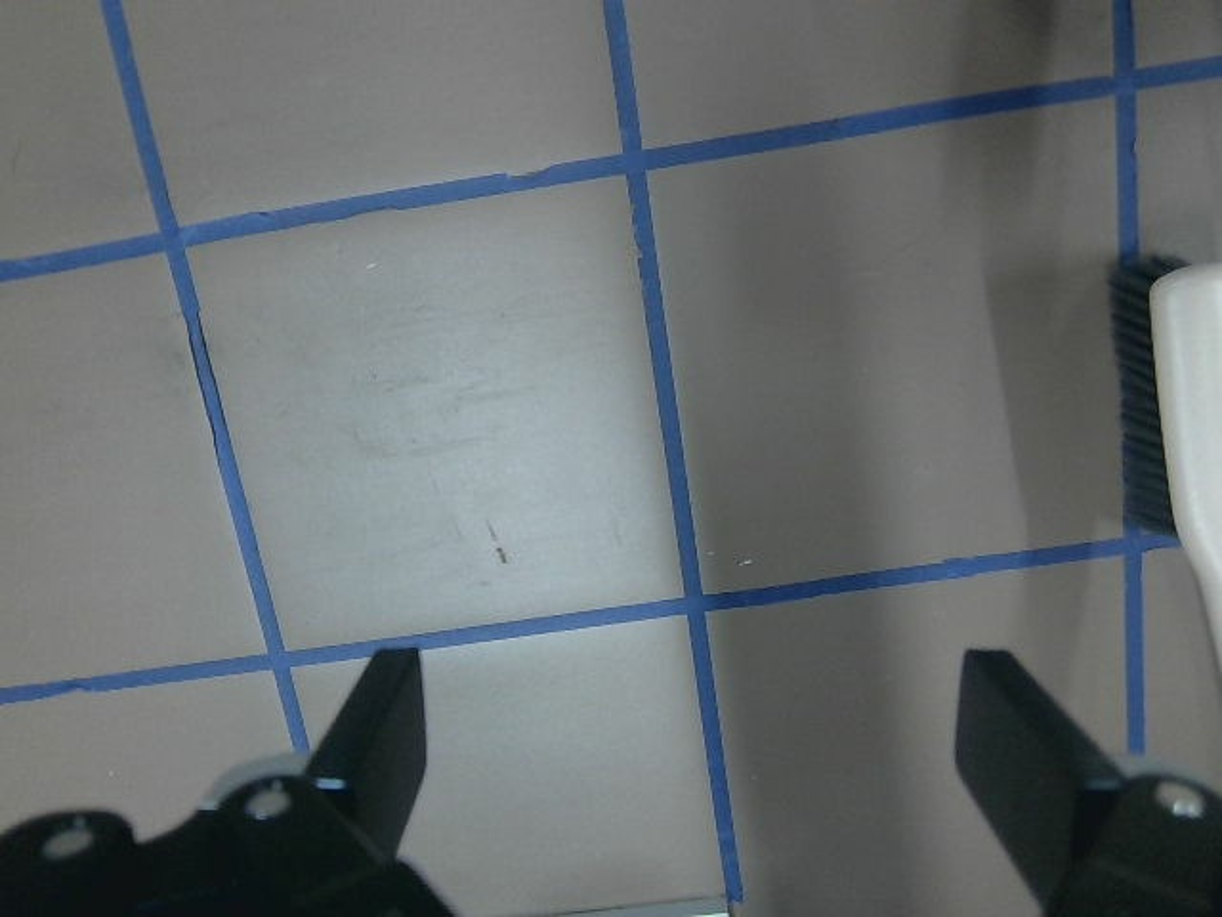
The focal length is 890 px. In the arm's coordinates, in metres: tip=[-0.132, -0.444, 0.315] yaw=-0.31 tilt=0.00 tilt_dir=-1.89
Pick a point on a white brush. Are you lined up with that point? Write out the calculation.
White brush: pixel (1184, 419)
Where the gripper would land: (662, 401)
Gap right in the picture ~ 0.245 m
Gap up in the picture ~ -0.004 m
Picture right, in the arm's axes = (cos(yaw), sin(yaw)) = (cos(-0.31), sin(-0.31)) = (0.952, -0.305)
Picture up, in the arm's axes = (-sin(yaw), cos(yaw)) = (0.305, 0.952)
Move = gap right * picture right + gap up * picture up = 0.245 * (0.952, -0.305) + (-0.004) * (0.305, 0.952) = (0.232, -0.079) m
Target = tip + move = (-0.132, -0.444) + (0.232, -0.079) = (0.100, -0.523) m
Length of the move = sqrt(0.232**2 + (-0.079)**2) = 0.245 m
Lined up (within 0.02 m)? 0.245 >= 0.02, so no
